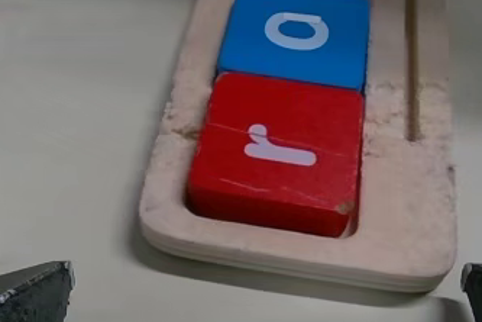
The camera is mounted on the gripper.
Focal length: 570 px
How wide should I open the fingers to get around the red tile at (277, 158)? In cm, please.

3.1 cm.

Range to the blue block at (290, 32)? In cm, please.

12.9 cm.

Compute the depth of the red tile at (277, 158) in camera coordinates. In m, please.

0.111 m.

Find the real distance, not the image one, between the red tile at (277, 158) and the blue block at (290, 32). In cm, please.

3.7 cm.

